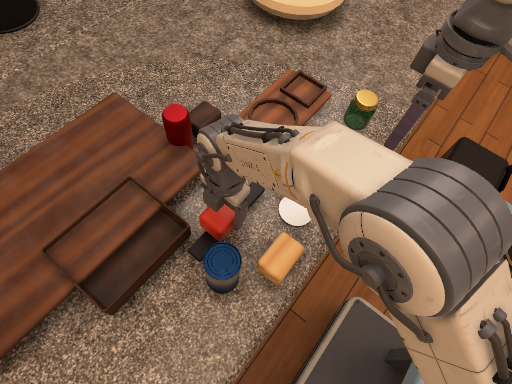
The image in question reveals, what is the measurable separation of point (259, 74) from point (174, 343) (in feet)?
2.388

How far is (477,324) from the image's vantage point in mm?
218

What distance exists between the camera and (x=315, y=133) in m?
0.286

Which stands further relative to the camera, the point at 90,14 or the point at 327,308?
the point at 327,308

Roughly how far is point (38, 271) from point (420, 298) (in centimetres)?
65.9

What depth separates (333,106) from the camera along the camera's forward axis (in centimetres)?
93.2

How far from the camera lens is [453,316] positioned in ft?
0.700

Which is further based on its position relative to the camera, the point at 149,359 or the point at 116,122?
the point at 116,122

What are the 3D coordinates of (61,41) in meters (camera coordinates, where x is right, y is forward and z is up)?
(-0.555, 0.954, 0.429)

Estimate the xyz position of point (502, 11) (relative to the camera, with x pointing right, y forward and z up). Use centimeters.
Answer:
(24.5, 33.3, 18.0)

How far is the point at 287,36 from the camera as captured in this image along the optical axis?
105.4 centimetres

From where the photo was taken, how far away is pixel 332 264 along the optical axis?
1665 mm

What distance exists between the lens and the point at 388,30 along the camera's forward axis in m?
1.112

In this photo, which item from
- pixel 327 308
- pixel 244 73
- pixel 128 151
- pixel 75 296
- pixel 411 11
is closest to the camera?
pixel 75 296

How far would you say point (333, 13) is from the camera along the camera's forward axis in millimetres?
1130

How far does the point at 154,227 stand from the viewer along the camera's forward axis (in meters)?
0.717

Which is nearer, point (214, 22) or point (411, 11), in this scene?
point (214, 22)

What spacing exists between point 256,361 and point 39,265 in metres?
1.079

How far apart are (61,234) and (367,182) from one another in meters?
0.620

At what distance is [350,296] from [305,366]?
17.14 inches

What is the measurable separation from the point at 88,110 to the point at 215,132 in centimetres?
52.2

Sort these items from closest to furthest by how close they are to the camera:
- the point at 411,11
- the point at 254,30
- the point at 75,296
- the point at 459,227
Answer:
the point at 459,227
the point at 75,296
the point at 254,30
the point at 411,11

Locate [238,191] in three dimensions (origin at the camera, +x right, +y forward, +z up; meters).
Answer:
(-0.029, 0.547, 0.001)
